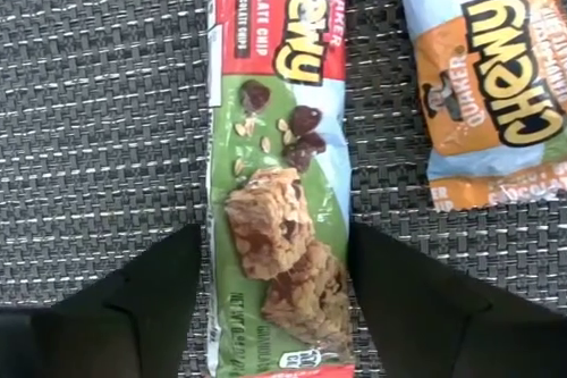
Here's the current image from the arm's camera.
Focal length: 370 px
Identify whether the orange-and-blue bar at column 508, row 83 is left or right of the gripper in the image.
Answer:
right
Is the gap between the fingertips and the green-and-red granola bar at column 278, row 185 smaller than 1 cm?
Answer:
no
